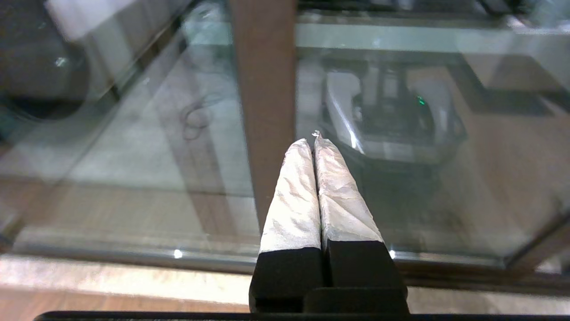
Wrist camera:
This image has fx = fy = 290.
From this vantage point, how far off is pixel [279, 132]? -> 0.267m
